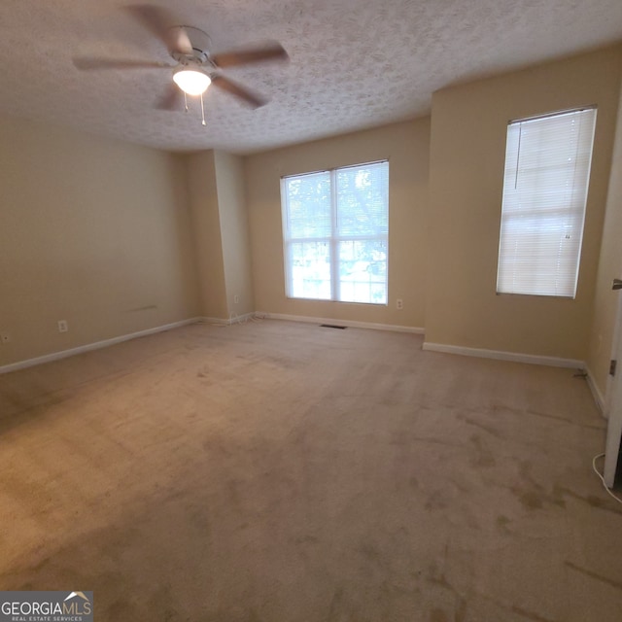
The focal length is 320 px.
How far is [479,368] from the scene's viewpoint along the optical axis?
120 inches

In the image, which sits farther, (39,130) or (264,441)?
(39,130)

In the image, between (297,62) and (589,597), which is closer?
(589,597)

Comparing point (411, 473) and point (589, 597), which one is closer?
point (589, 597)

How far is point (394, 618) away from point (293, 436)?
1.12m

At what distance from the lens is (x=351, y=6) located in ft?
6.41

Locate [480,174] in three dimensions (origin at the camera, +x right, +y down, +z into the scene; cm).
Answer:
(164, -132, 309)

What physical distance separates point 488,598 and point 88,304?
459 cm

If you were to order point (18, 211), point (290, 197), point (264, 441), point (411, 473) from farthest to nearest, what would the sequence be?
point (290, 197) → point (18, 211) → point (264, 441) → point (411, 473)

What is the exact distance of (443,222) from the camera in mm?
3344

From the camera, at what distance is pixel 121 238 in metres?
4.29

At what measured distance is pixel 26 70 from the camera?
244cm

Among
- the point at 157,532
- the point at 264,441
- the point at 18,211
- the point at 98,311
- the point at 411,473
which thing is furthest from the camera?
the point at 98,311

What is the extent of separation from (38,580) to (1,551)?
0.96ft

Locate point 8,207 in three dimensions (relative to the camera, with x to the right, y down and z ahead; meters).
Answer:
(-3.12, -1.07, 3.30)

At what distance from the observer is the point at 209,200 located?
492cm

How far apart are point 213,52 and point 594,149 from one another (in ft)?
10.1

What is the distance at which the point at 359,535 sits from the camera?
138 cm

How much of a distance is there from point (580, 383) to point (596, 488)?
4.62ft

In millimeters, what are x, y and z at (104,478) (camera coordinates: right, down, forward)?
(-1147, 931, 1781)

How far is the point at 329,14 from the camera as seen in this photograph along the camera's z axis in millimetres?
2012

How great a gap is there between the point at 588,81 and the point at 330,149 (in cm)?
273

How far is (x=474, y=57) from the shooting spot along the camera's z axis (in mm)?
2562
